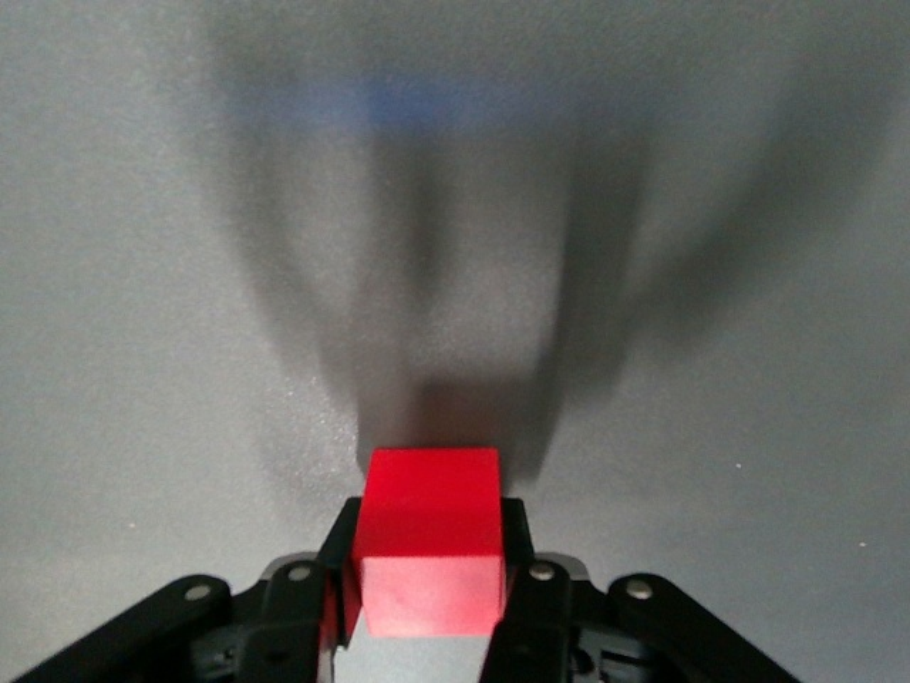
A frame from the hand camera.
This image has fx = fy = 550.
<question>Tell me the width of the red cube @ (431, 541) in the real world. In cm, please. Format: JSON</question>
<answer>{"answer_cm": 4}</answer>
